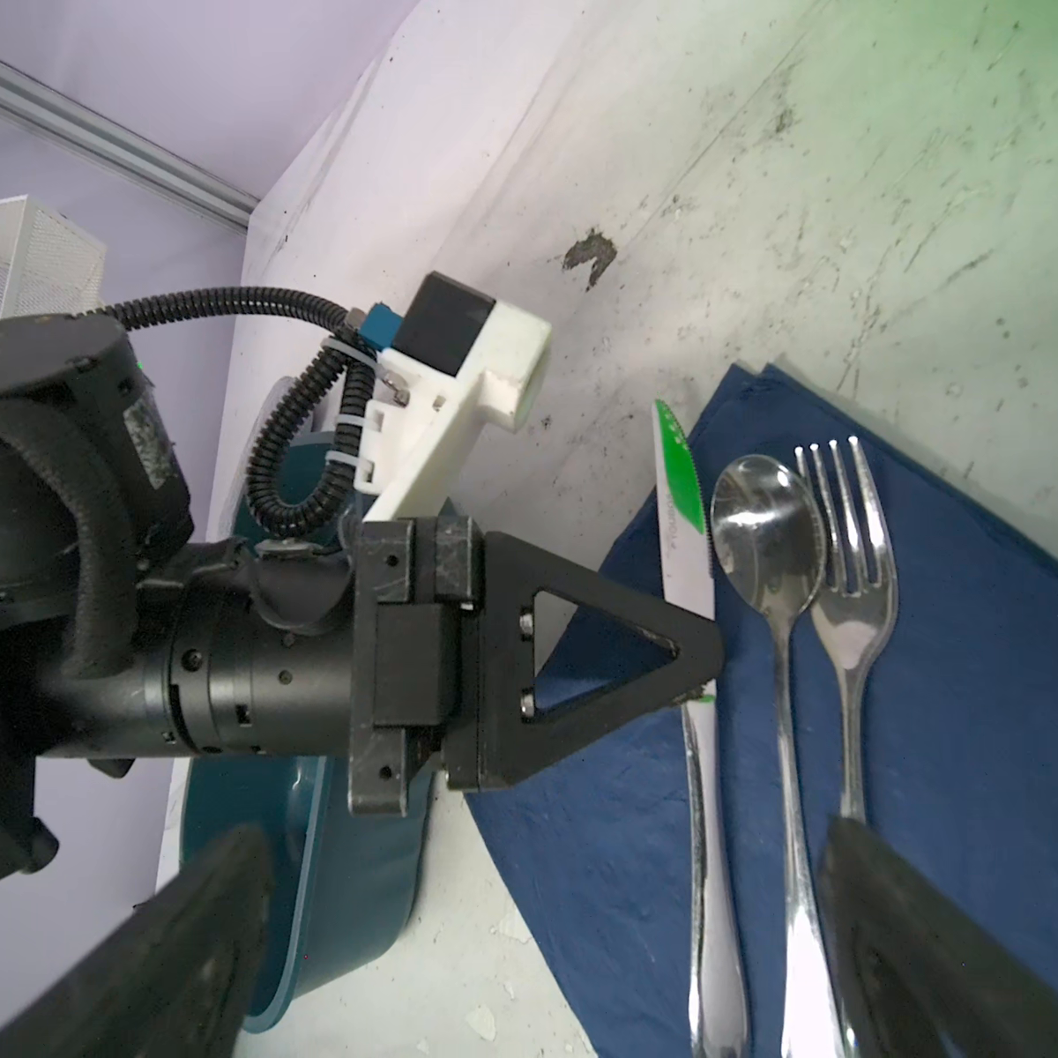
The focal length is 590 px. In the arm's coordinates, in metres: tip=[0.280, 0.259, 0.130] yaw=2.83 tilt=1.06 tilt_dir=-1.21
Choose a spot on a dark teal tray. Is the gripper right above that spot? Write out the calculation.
Dark teal tray: pixel (339, 880)
Going straight down, the gripper lands at: (816, 781)
Gap right in the image ≈ -0.172 m
Gap up in the image ≈ -0.045 m
Image right, in the arm's axes = (cos(yaw), sin(yaw)) = (cos(2.83), sin(2.83)) = (-0.952, 0.307)
Image up, in the arm's axes = (-sin(yaw), cos(yaw)) = (-0.307, -0.952)
Move = gap right × image right + gap up × image up = -0.172 × (-0.952, 0.307) + (-0.045) × (-0.307, -0.952) = (0.178, -0.010) m
New position = tip + move = (0.280, 0.259) + (0.178, -0.010) = (0.458, 0.249) m
Distance to move = √(0.178² + (-0.010)²) = 0.178 m
Lined up (within 0.02 m)? 0.178 ≥ 0.02, so no
